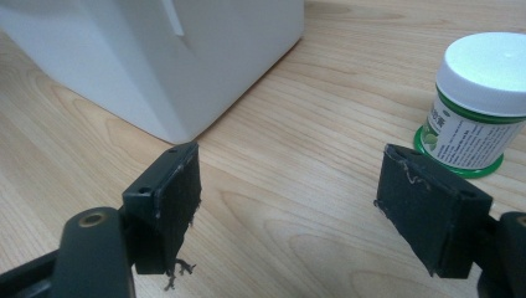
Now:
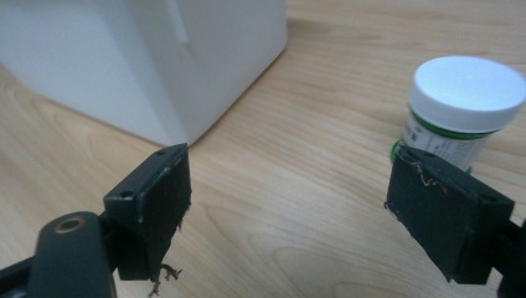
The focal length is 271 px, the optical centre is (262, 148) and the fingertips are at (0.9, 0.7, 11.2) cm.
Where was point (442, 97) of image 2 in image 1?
[475, 78]
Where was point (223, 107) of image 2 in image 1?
[238, 91]
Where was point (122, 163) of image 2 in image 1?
[139, 148]
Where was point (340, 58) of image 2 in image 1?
[361, 40]
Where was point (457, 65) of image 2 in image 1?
[493, 42]
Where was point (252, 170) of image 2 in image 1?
[268, 156]
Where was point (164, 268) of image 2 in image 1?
[178, 263]
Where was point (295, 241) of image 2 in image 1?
[312, 228]
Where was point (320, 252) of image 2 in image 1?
[338, 240]
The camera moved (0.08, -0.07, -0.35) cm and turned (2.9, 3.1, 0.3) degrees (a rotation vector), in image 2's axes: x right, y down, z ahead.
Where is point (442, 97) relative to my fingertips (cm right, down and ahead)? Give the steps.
Match in image 1: (475, 78)
Lens distortion: small
Without the rotation = (475, 78) rotated by (-2.9, -3.1, -0.3) degrees = (450, 94)
Disparity in x = 450 - 442 = 8 px, too small to triangulate
Depth ~ 10.8 cm
Right of the camera = (x - centre x) * depth / focal length = (442 - 262) * 10.8 / 271 = 7.2 cm
Down from the camera = (y - centre y) * depth / focal length = (97 - 148) * 10.8 / 271 = -2.0 cm
From the fingertips = (right, down, depth) - fingertips = (7.2, -2.0, 10.8) - (0.9, 0.7, 11.2) = (6.3, -2.7, -0.4) cm
Between the fingers? no
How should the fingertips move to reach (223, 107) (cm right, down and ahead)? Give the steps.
Match in image 1: (238, 91)
Lens distortion: small
Without the rotation = (238, 91) rotated by (-2.9, -3.1, -0.3) degrees = (223, 105)
Disparity in y = 105 - 107 = -2 px, too small to triangulate
Depth ~ 19.7 cm
Right of the camera = (x - centre x) * depth / focal length = (223 - 262) * 19.7 / 271 = -2.8 cm
Down from the camera = (y - centre y) * depth / focal length = (107 - 148) * 19.7 / 271 = -3.0 cm
From the fingertips = (right, down, depth) - fingertips = (-2.8, -3.0, 19.7) - (0.9, 0.7, 11.2) = (-3.7, -3.7, 8.5) cm
Between the fingers? no
